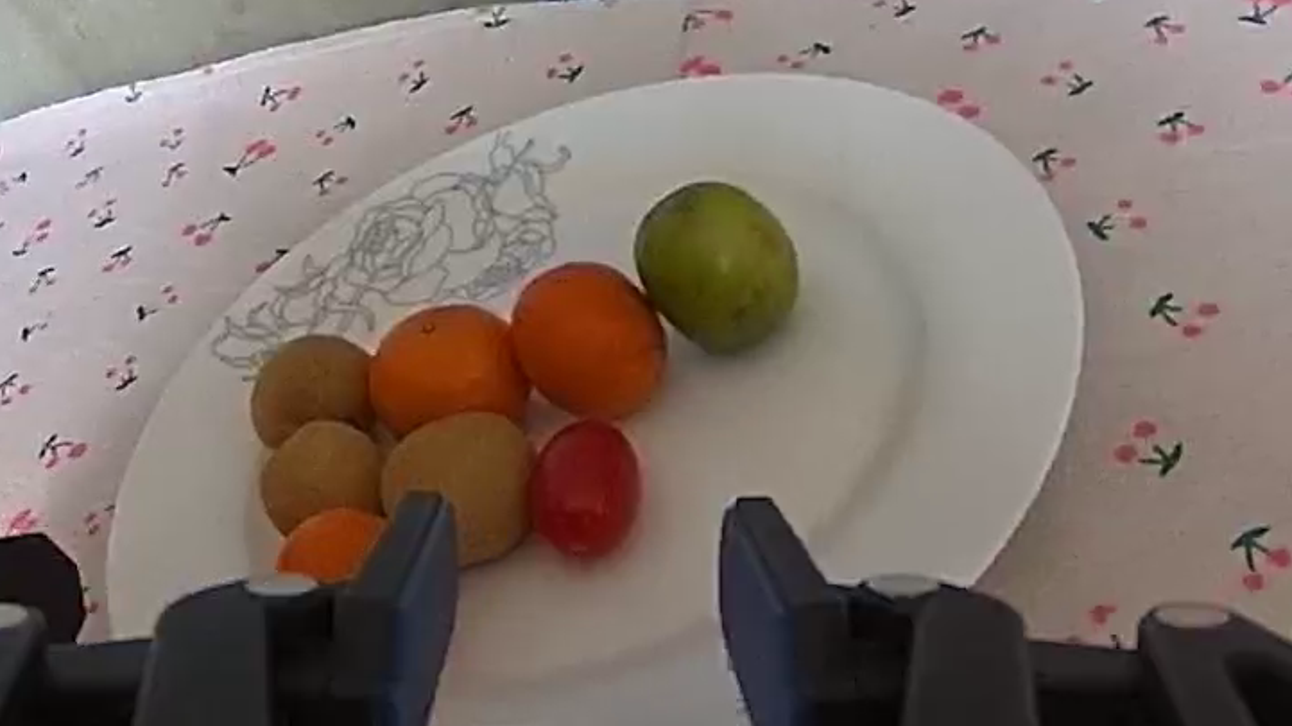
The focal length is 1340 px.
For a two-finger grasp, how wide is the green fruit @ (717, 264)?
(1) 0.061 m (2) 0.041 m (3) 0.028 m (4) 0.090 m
3

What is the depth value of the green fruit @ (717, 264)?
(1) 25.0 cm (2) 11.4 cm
1

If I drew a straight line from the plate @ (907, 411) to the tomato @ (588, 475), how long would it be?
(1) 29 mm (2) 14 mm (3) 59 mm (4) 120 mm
3

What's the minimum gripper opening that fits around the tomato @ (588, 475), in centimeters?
2.0 cm.

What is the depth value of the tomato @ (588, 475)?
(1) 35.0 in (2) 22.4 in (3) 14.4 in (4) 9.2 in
4

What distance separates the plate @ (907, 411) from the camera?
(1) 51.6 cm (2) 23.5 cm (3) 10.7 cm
2

